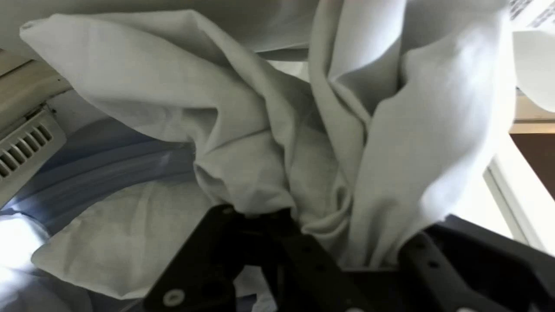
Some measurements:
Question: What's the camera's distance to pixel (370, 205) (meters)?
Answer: 0.108 meters

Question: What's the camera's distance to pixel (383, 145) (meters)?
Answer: 0.108 meters

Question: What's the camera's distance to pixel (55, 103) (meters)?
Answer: 0.330 meters

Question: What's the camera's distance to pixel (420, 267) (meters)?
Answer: 0.088 meters

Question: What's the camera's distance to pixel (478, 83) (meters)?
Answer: 0.101 meters

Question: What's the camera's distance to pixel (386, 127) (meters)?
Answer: 0.108 meters

